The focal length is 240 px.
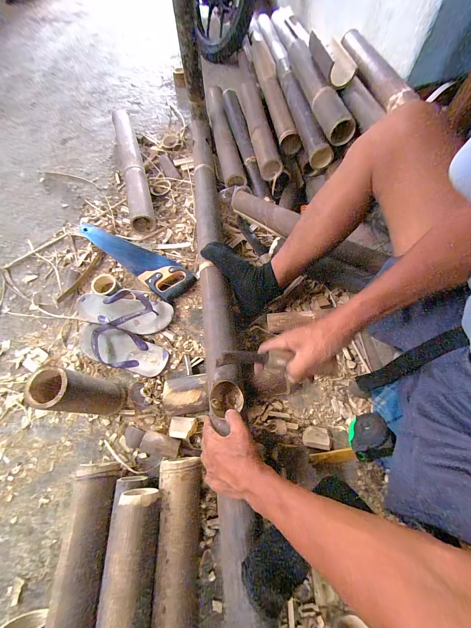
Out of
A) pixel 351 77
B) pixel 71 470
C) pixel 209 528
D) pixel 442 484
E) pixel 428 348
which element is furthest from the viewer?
pixel 351 77

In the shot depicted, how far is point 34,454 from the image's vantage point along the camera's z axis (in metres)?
0.531

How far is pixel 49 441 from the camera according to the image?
0.540m

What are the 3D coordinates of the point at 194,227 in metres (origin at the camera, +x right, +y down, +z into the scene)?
(-0.133, -0.282, 0.790)

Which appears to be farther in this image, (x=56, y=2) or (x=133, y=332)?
(x=56, y=2)

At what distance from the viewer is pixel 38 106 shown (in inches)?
42.99

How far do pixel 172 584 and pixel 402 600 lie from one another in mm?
373

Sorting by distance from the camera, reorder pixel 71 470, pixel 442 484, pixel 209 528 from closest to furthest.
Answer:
1. pixel 442 484
2. pixel 209 528
3. pixel 71 470

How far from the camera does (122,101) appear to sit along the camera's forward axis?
113.4cm

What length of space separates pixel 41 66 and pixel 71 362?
1.664 m

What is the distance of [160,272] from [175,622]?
0.691 m

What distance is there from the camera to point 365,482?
0.473 metres

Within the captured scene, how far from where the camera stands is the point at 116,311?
63.5 cm

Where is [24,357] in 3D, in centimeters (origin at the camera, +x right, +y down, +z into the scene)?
(-53.9, 11.0, 61.8)

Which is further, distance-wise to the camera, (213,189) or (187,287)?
(213,189)

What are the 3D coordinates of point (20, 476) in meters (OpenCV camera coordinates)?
(-0.458, 0.345, 0.514)

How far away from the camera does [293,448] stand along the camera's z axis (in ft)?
1.643

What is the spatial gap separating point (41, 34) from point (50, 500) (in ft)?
6.788

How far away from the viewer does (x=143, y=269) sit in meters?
0.725

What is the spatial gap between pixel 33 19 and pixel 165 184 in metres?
1.379

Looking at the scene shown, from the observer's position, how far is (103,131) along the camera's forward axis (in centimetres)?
101.7

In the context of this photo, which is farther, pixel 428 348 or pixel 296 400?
pixel 296 400

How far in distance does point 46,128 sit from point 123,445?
131.4 centimetres
